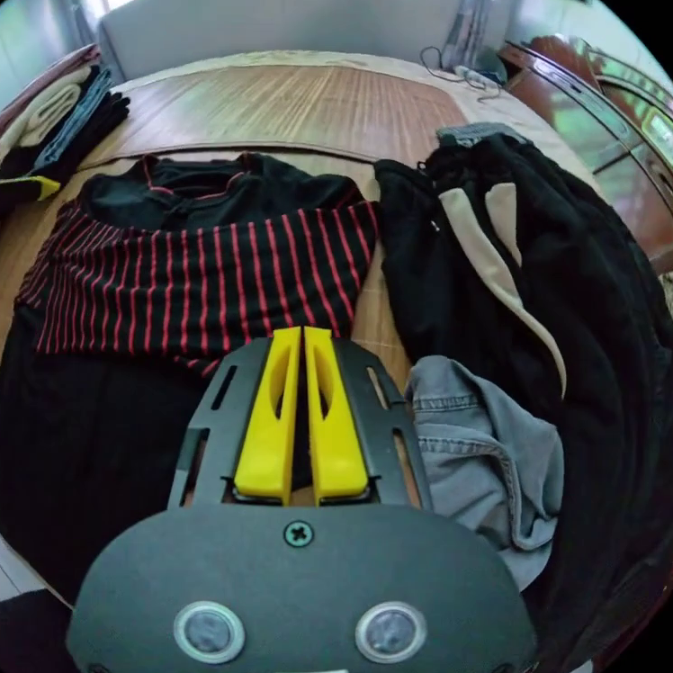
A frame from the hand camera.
(1) Roughly how much farther back than the surface at 227,447 is the surface at 450,412 in centimetres? No need to be exact.
Solution: Approximately 10 cm.
(2) Roughly how much farther back than the surface at 503,467 is the surface at 522,369 in centimetres? No need to be exact.
Solution: Approximately 3 cm.
(3) Roughly how much farther back than the surface at 233,547 is the surface at 109,517 in centimetres? No need to be exact.
Solution: Approximately 9 cm.
(4) How much distance separates the camera from the surface at 195,151 in centimetres? No need to be exact.
Solution: Approximately 27 cm.
(5) What's the distance between the surface at 503,467 and the surface at 227,447 in centimetres? No need to be exact.
Solution: Approximately 18 cm.
(6) Checking: how far is the surface at 450,412 from the surface at 522,369 in centimetres? No need to be exact.
Solution: Approximately 8 cm.
